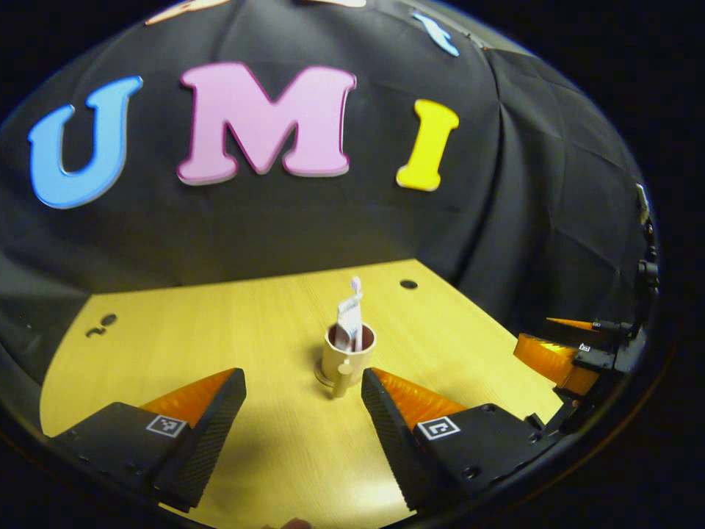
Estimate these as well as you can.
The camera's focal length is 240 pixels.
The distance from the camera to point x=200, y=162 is 12.6 inches.
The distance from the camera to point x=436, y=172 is 21.2 inches.
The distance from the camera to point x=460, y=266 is 33.1 inches.
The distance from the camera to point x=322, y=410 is 11.2 inches.
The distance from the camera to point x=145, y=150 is 9.7 inches.
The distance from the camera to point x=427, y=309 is 21.7 inches.
